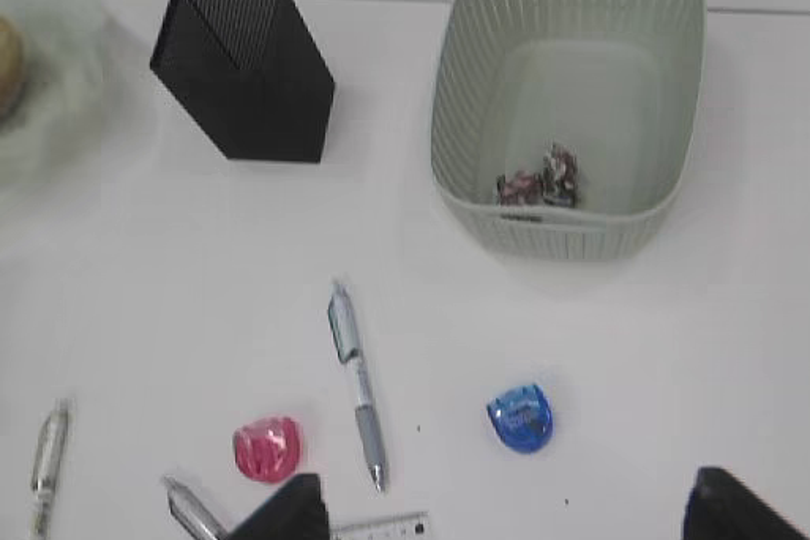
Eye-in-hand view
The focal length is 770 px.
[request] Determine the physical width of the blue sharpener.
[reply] 3.7 centimetres
